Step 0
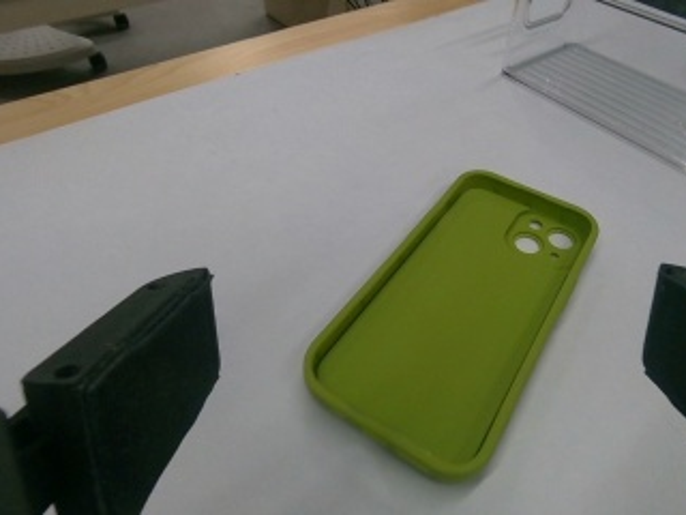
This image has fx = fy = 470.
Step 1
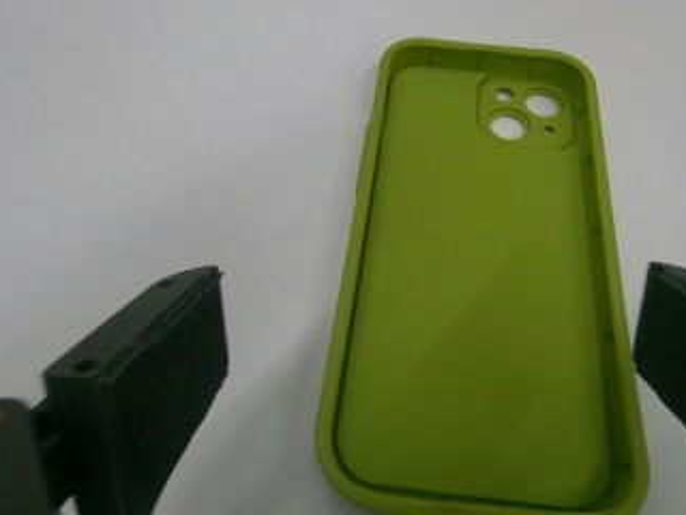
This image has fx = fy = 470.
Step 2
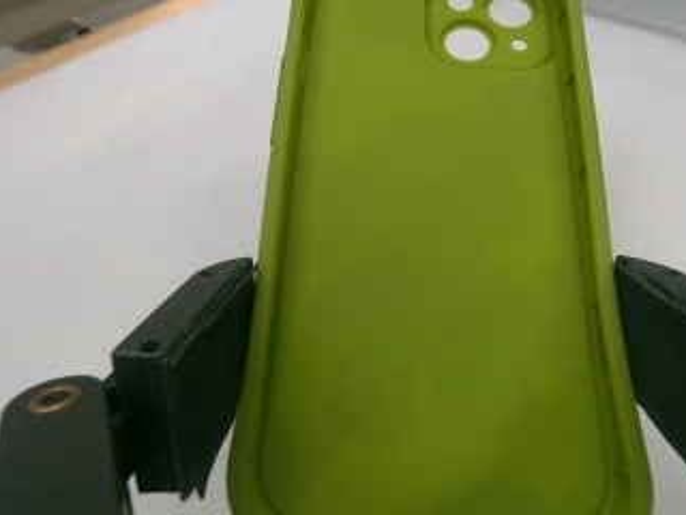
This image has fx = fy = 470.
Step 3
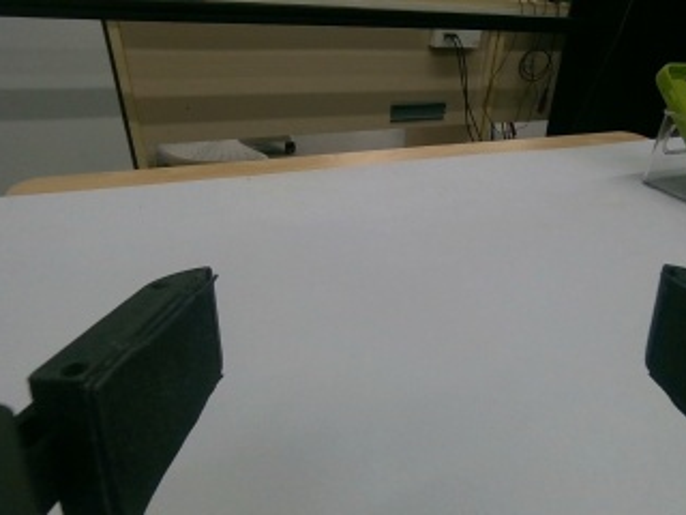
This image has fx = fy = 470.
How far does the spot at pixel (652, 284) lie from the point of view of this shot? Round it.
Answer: 29cm
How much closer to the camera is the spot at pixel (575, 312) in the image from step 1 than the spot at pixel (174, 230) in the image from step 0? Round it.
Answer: 12cm
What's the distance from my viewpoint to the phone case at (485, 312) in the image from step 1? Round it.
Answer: 13cm
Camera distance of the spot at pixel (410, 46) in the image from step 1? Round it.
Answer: 17cm
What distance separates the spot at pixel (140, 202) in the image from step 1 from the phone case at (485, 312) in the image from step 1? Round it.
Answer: 11cm
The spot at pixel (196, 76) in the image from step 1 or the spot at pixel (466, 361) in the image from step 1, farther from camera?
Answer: the spot at pixel (196, 76) in the image from step 1
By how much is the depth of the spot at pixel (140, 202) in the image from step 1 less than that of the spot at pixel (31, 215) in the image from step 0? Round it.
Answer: 10cm
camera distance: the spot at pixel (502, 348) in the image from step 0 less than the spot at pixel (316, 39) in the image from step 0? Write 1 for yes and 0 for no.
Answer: 1
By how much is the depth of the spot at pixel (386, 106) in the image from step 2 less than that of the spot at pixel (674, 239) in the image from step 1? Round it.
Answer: 3cm
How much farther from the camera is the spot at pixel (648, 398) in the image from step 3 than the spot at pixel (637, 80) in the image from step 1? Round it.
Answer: 4cm
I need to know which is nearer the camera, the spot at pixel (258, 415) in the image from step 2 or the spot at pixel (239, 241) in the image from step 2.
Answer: the spot at pixel (258, 415) in the image from step 2
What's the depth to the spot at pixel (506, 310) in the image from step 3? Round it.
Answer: 27cm
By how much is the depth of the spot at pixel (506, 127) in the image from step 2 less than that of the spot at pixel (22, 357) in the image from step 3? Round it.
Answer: 13cm
